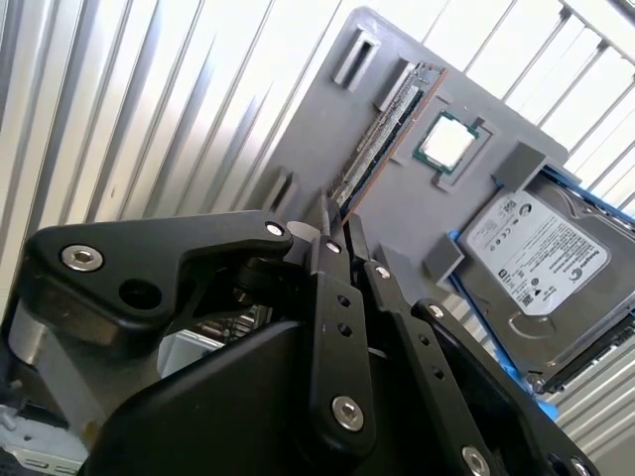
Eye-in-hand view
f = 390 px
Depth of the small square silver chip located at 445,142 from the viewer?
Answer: 0.289 m.
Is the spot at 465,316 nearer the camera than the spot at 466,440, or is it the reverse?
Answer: The spot at 466,440.
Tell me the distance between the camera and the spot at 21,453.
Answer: 0.203 m.
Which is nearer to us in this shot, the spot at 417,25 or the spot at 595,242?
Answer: The spot at 595,242.
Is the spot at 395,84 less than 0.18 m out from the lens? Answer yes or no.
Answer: No.
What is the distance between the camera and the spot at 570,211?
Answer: 0.249 m.
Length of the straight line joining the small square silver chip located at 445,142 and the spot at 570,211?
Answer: 0.094 m.
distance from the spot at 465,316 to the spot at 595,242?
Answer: 0.188 m.
